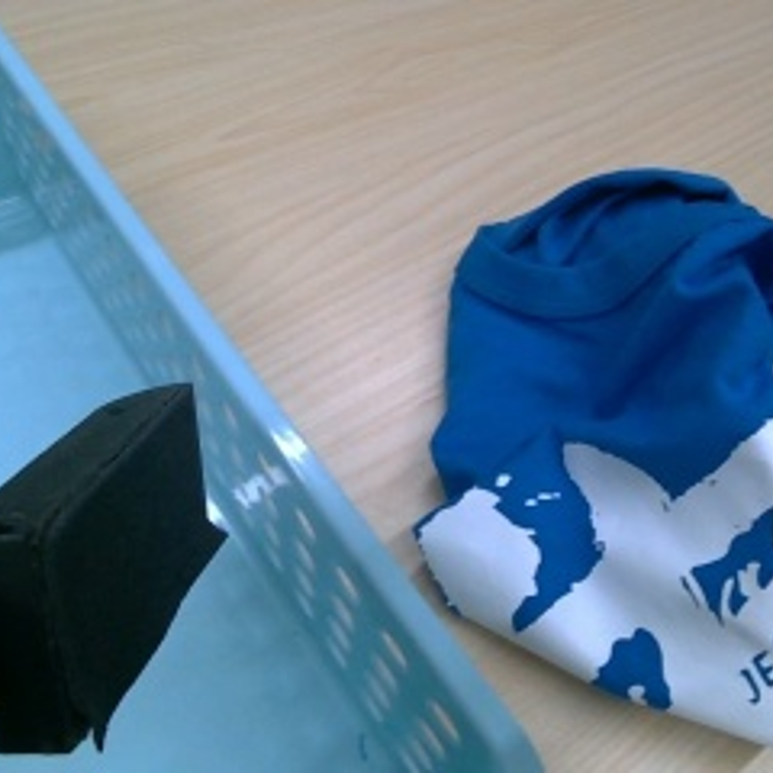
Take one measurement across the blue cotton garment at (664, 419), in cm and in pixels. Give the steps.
Real size: about 14.7 cm
Endpoints: (624, 694), (701, 174)
Apparent size = sqrt((701 - 624)^2 + (694 - 174)^2) = 526 px
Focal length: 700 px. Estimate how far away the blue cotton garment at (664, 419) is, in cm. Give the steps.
Depth = focal length * real size / apparent size = 700 * 14.7 / 526 = 19.6 cm
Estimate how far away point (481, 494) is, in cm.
19.3
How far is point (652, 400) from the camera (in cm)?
18.9
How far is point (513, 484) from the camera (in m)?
0.194
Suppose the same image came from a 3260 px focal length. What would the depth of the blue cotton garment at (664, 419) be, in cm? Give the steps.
Depth = focal length * real size / apparent size = 3260 * 14.7 / 526 = 91.1 cm
